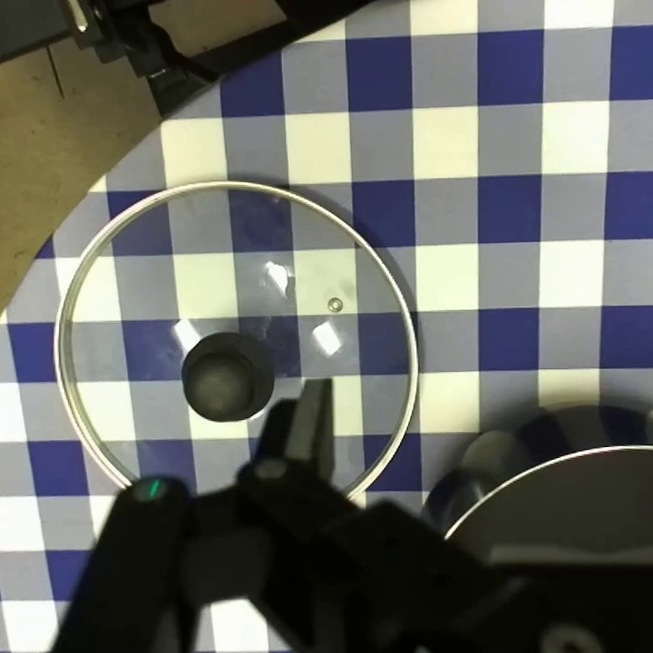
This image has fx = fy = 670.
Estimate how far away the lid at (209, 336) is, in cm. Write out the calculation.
Actual span ≈ 24.6 cm
Edges: (55, 334), (414, 339)
Apparent span = √((414 - 55)² + (339 - 334)²) = 359 px
Depth = focal length · actual span / apparent span = 670 · 24.6 / 359 = 45.9 cm
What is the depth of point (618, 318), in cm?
43.9
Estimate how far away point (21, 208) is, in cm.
119.0
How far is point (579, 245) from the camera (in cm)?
43.0
